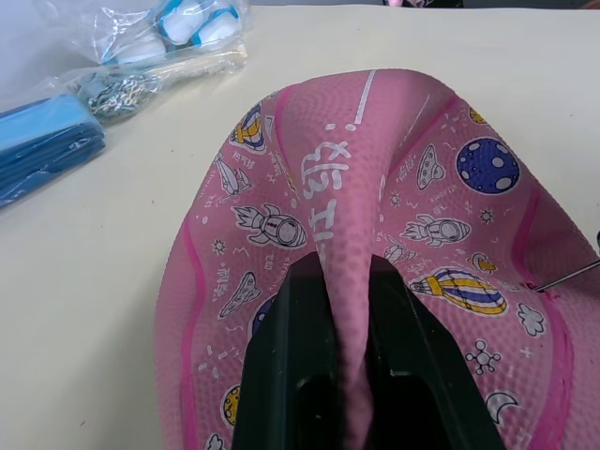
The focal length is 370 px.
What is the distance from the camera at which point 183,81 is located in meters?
0.48

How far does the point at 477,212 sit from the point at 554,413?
0.07 metres

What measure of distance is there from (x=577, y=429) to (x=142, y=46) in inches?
23.43

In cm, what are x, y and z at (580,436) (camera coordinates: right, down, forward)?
(5.9, 4.4, 7.8)

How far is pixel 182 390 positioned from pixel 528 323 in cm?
9.6

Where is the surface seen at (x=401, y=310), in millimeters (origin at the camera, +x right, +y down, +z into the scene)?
(17, 14, 64)

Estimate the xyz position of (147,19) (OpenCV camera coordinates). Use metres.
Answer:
(-0.218, -0.297, 0.512)

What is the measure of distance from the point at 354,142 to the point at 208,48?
1.695 ft

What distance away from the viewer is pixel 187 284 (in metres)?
0.13

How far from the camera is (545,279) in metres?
0.13

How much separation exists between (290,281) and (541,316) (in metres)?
0.08

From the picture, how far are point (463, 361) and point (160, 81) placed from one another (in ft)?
1.67

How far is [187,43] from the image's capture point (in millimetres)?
521

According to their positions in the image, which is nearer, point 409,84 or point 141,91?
point 409,84

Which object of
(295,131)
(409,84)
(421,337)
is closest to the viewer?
(421,337)

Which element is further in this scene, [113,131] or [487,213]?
[113,131]

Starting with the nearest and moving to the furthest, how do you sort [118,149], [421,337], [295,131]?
[421,337], [295,131], [118,149]

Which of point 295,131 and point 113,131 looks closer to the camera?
point 295,131

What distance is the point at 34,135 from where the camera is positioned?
0.36 m

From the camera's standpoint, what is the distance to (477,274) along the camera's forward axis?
11.4cm

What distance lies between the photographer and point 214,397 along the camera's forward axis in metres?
0.10

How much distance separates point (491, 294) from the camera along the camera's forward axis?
103 mm

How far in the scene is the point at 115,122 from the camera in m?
0.43
